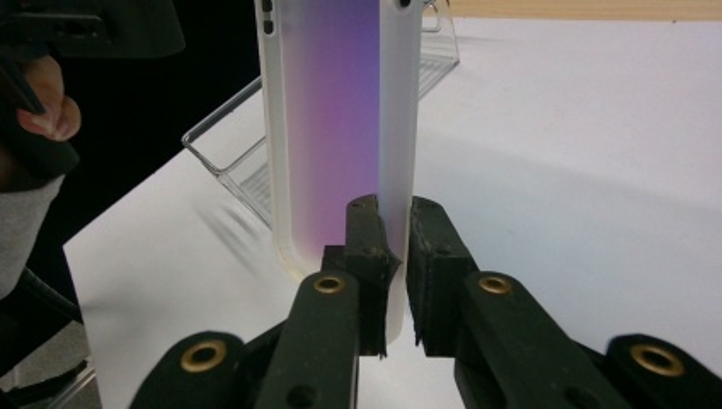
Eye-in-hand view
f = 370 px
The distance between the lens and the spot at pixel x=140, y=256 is 36 centimetres.
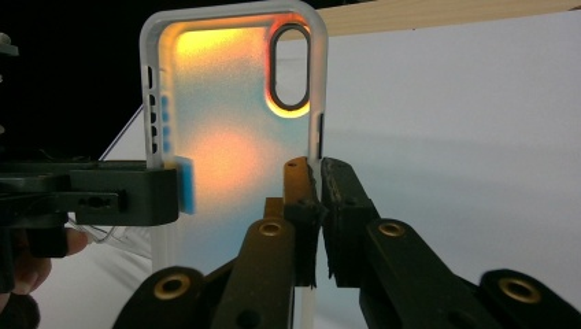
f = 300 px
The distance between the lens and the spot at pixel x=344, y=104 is 31 centimetres.
